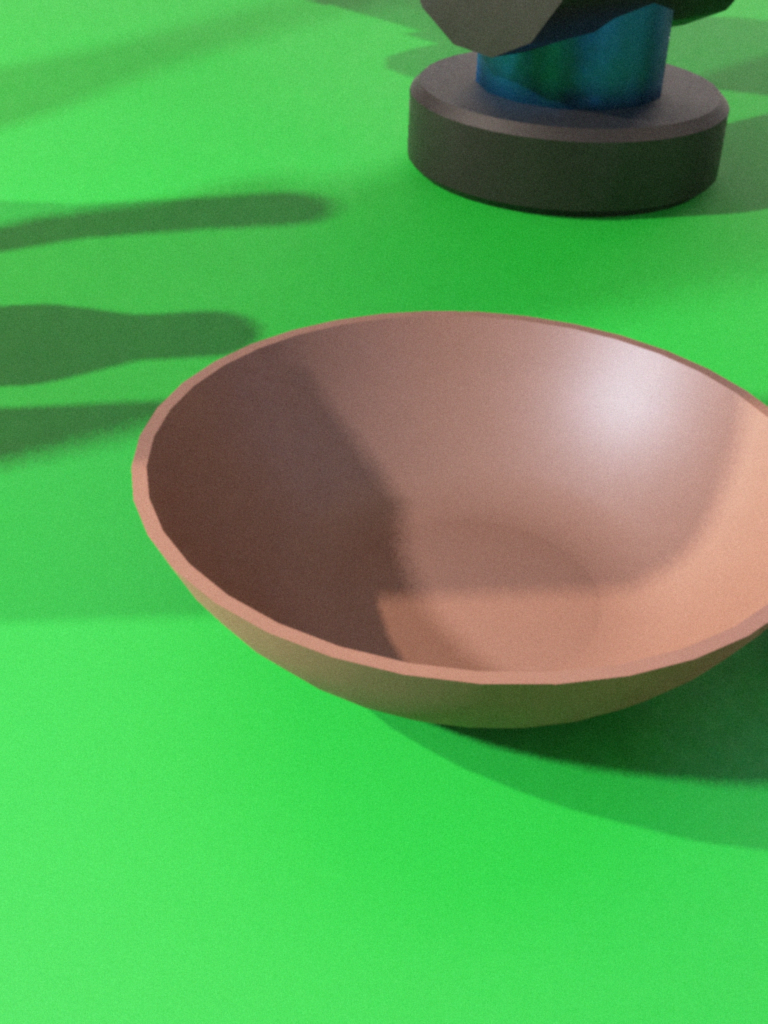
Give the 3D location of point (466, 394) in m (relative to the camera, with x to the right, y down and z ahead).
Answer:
(0.021, -0.030, 0.317)

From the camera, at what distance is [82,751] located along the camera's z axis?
0.240 meters

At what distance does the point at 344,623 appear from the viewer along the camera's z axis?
0.881ft

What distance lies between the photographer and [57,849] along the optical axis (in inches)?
8.66

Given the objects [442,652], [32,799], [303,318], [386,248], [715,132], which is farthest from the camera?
[715,132]

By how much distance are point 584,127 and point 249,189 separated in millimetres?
136

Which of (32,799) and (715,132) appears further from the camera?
(715,132)

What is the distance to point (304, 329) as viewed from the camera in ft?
1.003

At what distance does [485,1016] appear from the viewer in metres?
0.195

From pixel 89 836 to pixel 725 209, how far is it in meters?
0.385

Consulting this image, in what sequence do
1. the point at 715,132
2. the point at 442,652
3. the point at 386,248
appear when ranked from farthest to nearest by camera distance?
the point at 715,132 → the point at 386,248 → the point at 442,652

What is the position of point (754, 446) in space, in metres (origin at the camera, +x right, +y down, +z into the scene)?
(0.083, -0.015, 0.277)

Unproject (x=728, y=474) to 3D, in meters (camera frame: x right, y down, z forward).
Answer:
(0.078, -0.008, 0.281)

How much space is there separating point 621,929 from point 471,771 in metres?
0.043

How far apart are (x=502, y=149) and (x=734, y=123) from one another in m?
0.183

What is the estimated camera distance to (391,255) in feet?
1.484

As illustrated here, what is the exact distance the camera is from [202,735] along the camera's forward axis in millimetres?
245

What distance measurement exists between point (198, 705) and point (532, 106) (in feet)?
1.080

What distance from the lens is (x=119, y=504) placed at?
31.2 cm

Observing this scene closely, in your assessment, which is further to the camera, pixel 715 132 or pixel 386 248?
pixel 715 132

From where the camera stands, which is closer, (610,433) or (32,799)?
(32,799)

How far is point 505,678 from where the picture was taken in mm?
200

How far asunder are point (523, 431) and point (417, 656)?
79 millimetres
